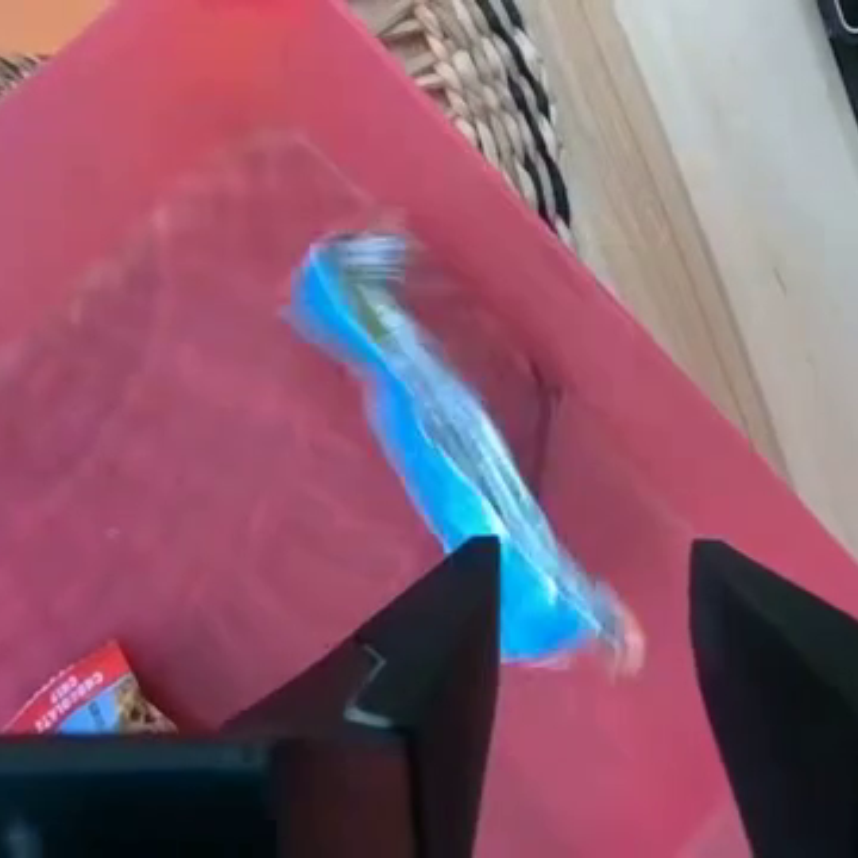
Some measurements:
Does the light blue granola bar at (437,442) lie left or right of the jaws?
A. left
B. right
A.
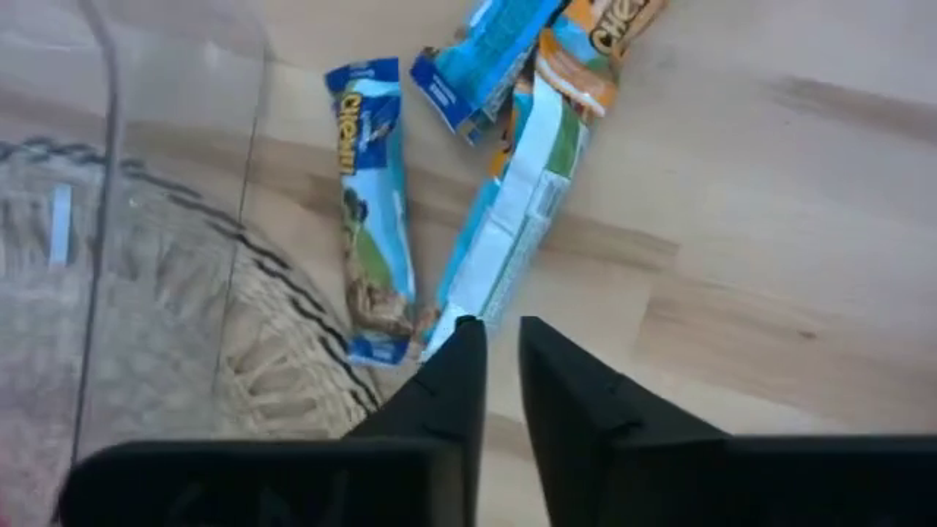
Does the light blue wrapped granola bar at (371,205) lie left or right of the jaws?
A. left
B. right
A.
